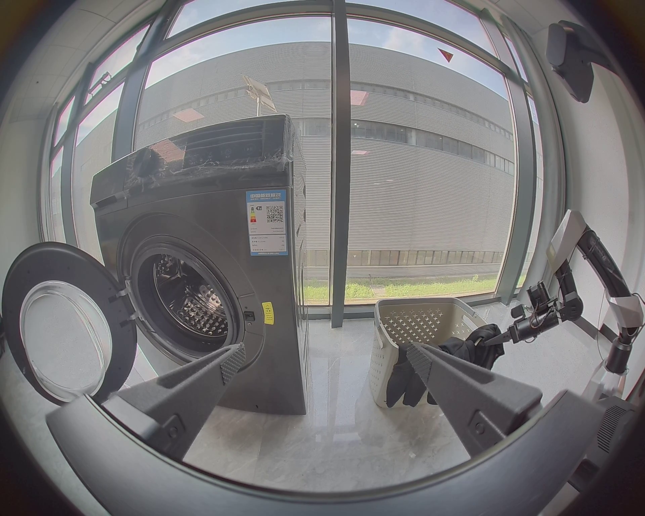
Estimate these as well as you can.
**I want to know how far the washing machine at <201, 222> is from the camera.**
0.276 meters

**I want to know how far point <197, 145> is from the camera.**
0.230 meters

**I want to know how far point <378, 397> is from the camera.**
0.505 meters

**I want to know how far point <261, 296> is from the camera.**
0.324 meters

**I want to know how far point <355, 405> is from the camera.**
0.539 meters

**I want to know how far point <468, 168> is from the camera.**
0.800 meters

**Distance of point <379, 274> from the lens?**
0.999 meters

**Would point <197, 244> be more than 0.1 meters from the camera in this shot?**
yes

